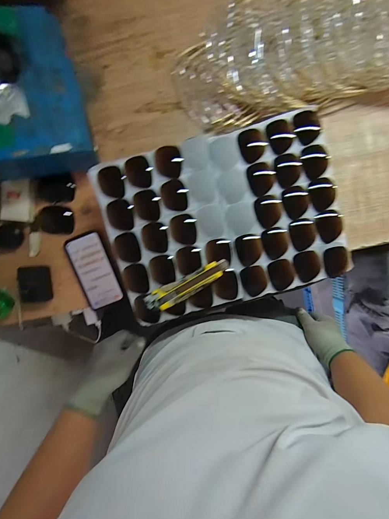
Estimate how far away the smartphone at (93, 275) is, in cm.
55.4
